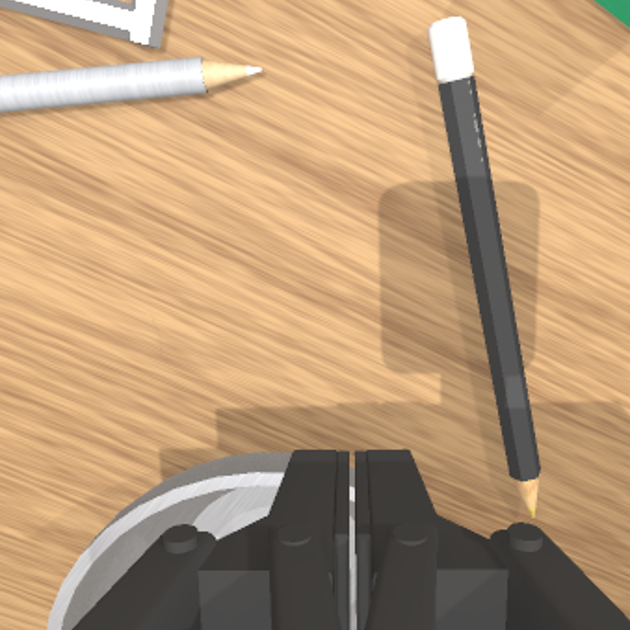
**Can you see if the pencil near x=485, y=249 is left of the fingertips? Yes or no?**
No

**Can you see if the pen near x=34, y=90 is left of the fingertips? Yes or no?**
Yes

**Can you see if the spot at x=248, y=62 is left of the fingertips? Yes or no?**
Yes

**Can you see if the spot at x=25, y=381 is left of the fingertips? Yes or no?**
Yes

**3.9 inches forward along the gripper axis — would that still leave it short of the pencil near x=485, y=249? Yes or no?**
No

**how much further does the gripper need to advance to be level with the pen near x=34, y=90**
~3.8 centimeters

